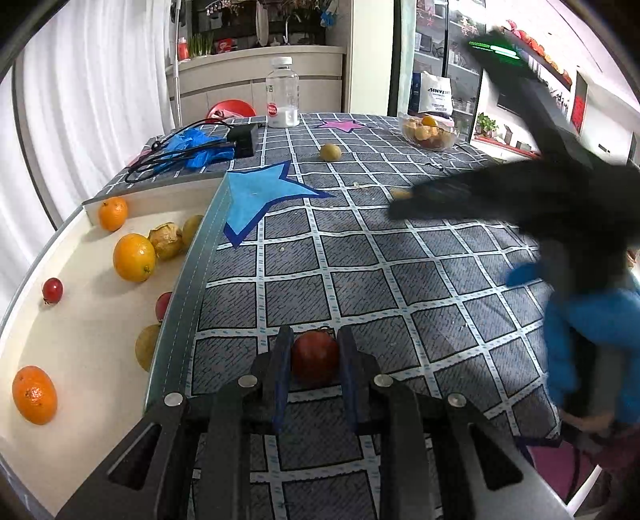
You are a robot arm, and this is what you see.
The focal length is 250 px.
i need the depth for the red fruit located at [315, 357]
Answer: 0.100 meters.
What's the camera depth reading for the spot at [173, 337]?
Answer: 0.097 meters.
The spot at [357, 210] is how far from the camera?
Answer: 0.210 meters.
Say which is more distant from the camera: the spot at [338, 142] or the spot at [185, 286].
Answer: The spot at [338, 142].
